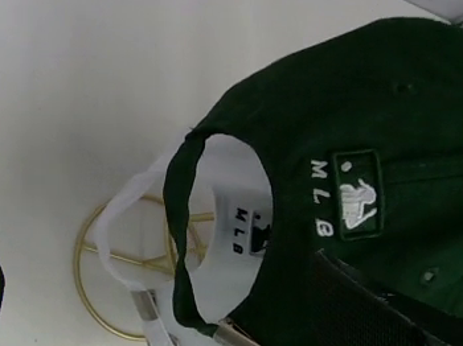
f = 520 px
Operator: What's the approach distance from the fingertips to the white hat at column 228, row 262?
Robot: About 79 mm, forward only.
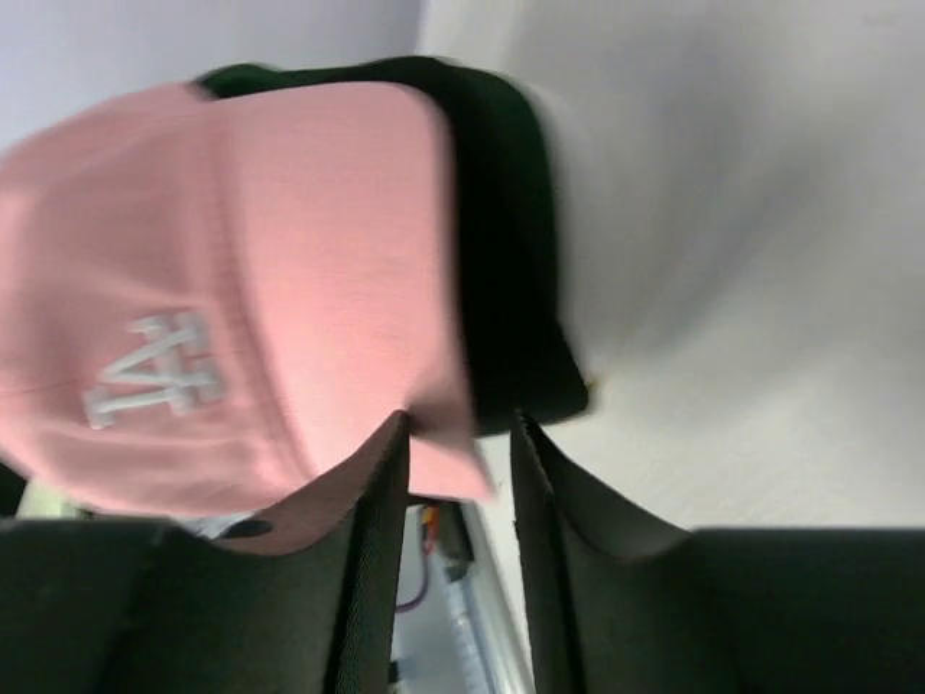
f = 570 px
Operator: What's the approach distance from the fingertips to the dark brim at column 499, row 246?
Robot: About 48 mm, forward only.
